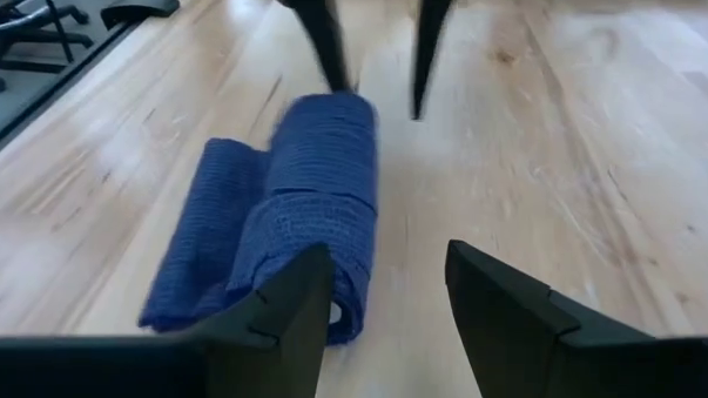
(1) Where along the depth axis is the surface at (675, 188), counting from the camera?
Options: 0.288 m | 0.184 m
Solution: 0.184 m
(2) Depth of the surface at (505, 98) from the viewer?
Options: 0.116 m | 0.238 m | 0.057 m | 0.028 m
Solution: 0.238 m
(3) what depth is the surface at (220, 62) at
Options: 0.128 m | 0.266 m
Solution: 0.266 m
(4) Would you say the surface at (634, 303) or the surface at (377, 98) is farther from the camera?
Options: the surface at (377, 98) | the surface at (634, 303)
Solution: the surface at (377, 98)
(5) The surface at (587, 274) from the surface at (220, 62), distance?
Options: 0.174 m | 0.253 m
Solution: 0.253 m
(6) Distance of the surface at (377, 98) relative to the surface at (505, 98)?
Options: 0.080 m | 0.160 m | 0.320 m | 0.638 m
Solution: 0.080 m
(7) Compared with the surface at (177, 122), is the surface at (587, 274) closer to the camera?
Options: No | Yes
Solution: Yes
(8) Q: distance between the surface at (634, 303) and the surface at (675, 188)?
Options: 0.045 m | 0.079 m
Solution: 0.079 m
